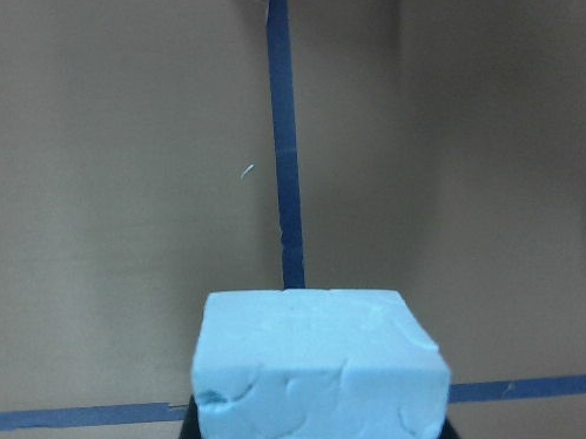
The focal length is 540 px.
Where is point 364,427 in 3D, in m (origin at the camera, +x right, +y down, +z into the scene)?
(0.018, 0.051, 0.135)

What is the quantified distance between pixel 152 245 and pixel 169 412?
0.084 meters

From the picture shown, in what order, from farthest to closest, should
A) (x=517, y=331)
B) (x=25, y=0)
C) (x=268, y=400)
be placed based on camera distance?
1. (x=517, y=331)
2. (x=25, y=0)
3. (x=268, y=400)

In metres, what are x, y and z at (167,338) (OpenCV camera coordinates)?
(-0.060, 0.057, 0.258)

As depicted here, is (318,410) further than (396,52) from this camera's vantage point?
No

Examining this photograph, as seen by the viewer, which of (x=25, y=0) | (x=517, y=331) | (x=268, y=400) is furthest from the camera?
(x=517, y=331)

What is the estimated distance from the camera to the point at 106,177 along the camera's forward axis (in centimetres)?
24.4

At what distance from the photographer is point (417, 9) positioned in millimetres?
238

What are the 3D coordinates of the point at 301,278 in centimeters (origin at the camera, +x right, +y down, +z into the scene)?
(0.4, 2.8, 25.5)

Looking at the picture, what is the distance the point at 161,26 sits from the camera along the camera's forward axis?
0.770 feet

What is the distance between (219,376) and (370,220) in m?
0.137

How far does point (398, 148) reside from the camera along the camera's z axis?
24.8 centimetres

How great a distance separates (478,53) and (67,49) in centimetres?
17.9

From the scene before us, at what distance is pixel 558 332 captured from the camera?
0.868ft

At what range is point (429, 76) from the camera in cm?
24.3

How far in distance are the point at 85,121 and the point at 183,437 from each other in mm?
162

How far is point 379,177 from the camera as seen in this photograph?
0.818 feet

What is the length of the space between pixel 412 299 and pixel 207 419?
0.149 m

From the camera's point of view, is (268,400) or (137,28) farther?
(137,28)

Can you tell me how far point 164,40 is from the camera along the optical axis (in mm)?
236

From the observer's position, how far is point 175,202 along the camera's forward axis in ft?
0.811

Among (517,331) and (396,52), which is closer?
(396,52)

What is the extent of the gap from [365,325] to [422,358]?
23 millimetres
